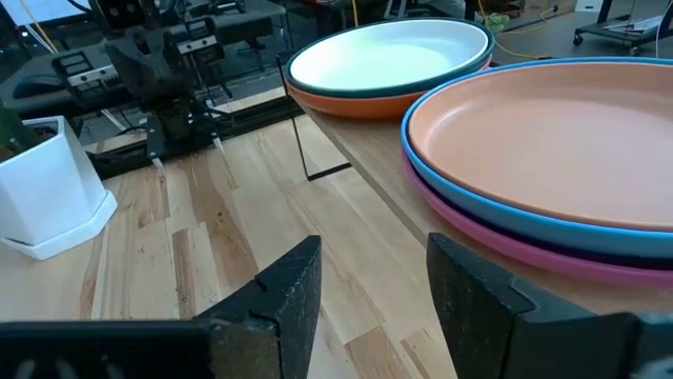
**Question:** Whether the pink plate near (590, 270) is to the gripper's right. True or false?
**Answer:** True

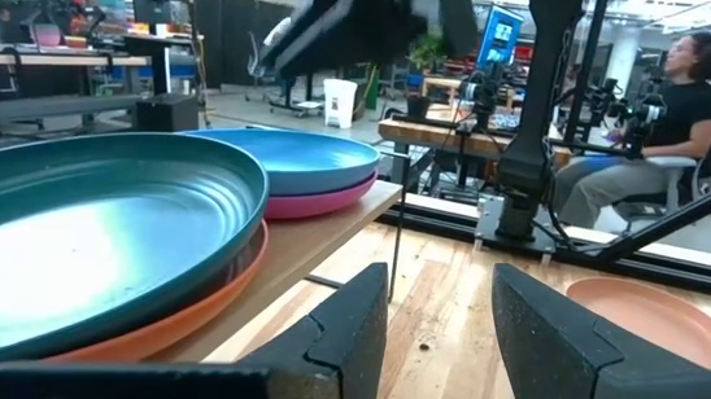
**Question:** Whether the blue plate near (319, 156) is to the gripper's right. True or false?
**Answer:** False

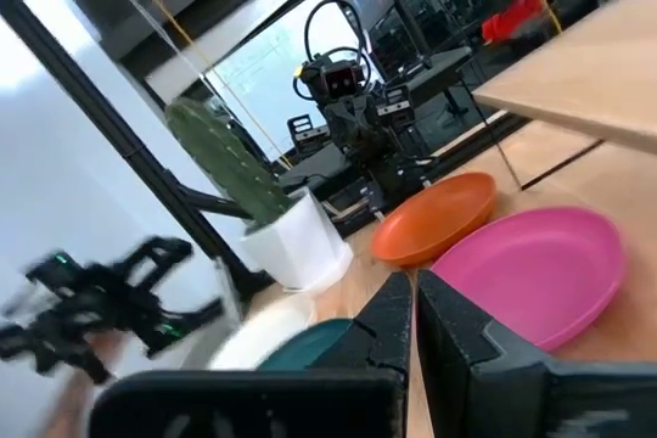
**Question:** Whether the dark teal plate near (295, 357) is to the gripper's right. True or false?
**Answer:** False

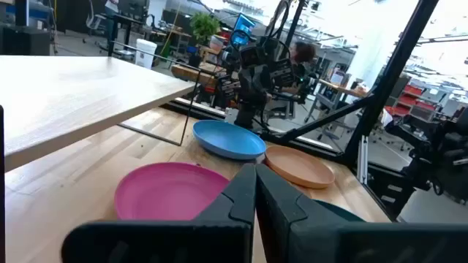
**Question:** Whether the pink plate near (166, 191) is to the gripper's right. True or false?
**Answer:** False

